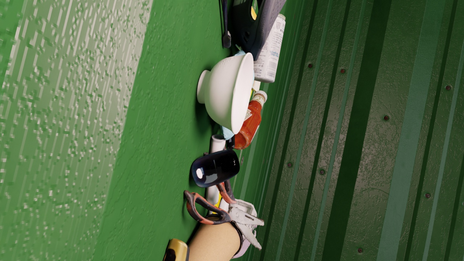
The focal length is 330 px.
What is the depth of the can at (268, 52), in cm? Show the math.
Edges: (279, 13), (266, 82)
Actual size ≈ 15.6 cm
Size in the image = sqrt((279 - 266)^2 + (82 - 13)^2) = 70 px
Depth = focal length * actual size / size in the image = 330 * 15.6 / 70 = 73.5 cm
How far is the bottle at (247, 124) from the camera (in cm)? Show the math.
Edges: (264, 92), (232, 148)
Actual size ≈ 15.0 cm
Size in the image = sqrt((264 - 232)^2 + (148 - 92)^2) = 64 px
Depth = focal length * actual size / size in the image = 330 * 15.0 / 64 = 77.3 cm
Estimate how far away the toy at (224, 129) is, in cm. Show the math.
Edges: (244, 51), (227, 140)
Actual size ≈ 16.5 cm
Size in the image = sqrt((244 - 227)^2 + (140 - 51)^2) = 91 px
Depth = focal length * actual size / size in the image = 330 * 16.5 / 91 = 59.8 cm
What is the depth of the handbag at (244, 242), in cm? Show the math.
Edges: (221, 198), (238, 257)
Actual size ≈ 16.1 cm
Size in the image = sqrt((238 - 221)^2 + (257 - 198)^2) = 61 px
Depth = focal length * actual size / size in the image = 330 * 16.1 / 61 = 87.1 cm
